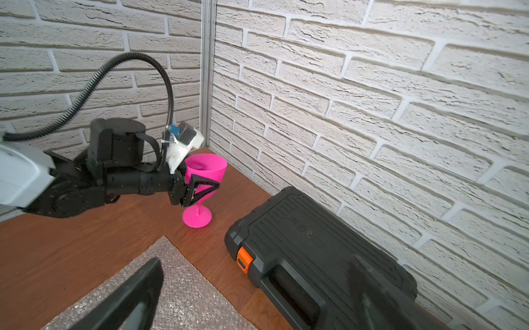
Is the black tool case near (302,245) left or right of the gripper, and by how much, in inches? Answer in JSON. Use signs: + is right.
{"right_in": 4.2}
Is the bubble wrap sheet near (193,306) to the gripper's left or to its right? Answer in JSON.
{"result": "left"}
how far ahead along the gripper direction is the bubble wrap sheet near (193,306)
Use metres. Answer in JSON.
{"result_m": 0.144}
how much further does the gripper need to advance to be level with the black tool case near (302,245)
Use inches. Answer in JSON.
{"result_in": 9.5}
